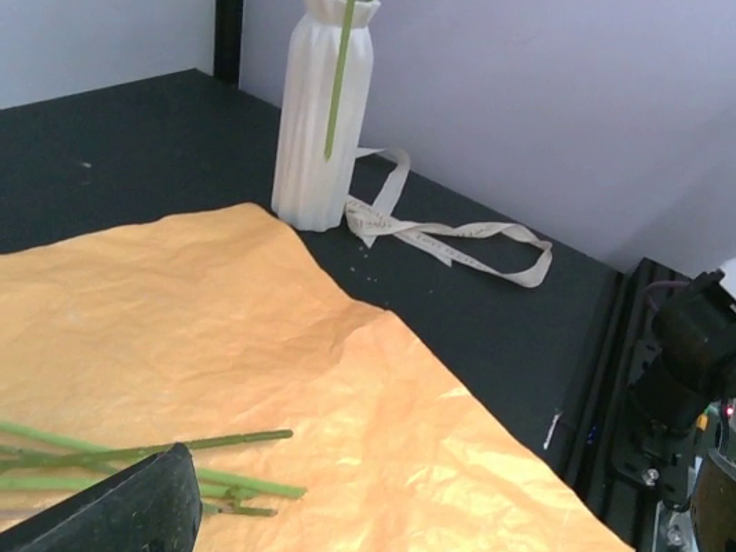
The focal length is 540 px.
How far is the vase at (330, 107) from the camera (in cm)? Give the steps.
True size ≈ 7.8 cm
Opposite edges: (283, 101), (364, 112)
Size in the image = √((364 − 283)² + (112 − 101)²) = 82 px
Distance = focal length × true size ÷ size in the image = 540 × 7.8 ÷ 82 = 51.4 cm
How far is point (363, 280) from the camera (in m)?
0.564
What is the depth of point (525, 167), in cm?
78.1
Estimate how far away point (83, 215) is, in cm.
51.6
